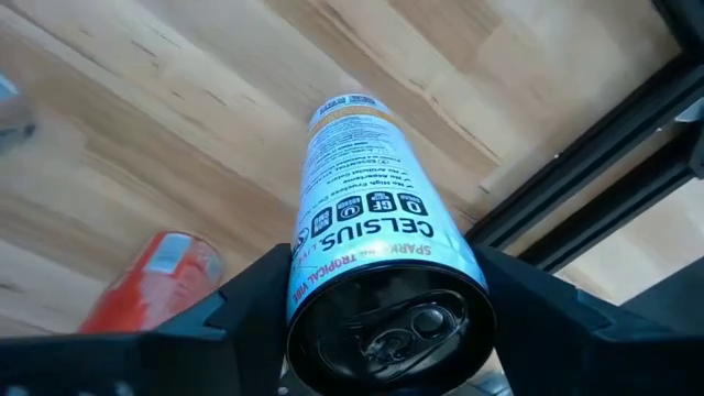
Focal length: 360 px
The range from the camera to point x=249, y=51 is 208 mm.
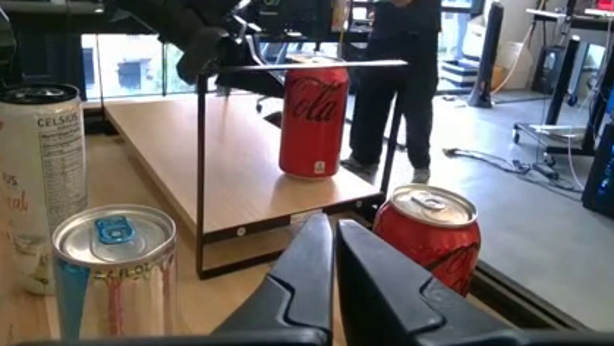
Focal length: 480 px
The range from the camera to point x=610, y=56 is 2981 mm.
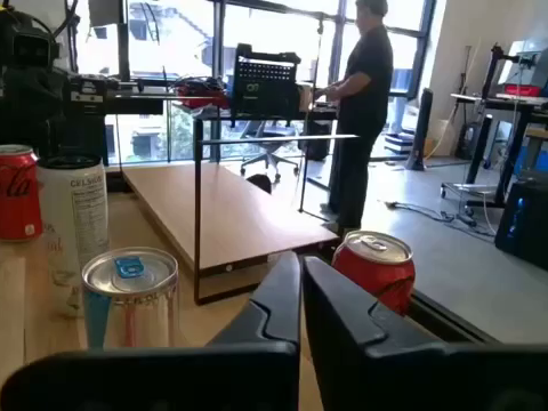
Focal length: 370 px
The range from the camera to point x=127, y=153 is 3509 mm.
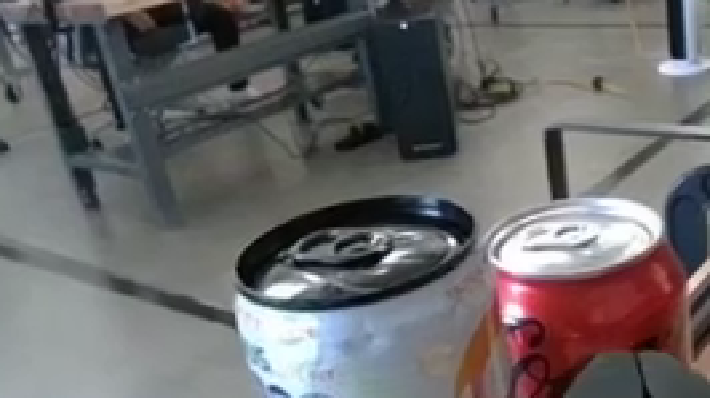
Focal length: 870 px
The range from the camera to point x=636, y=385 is 88 mm.
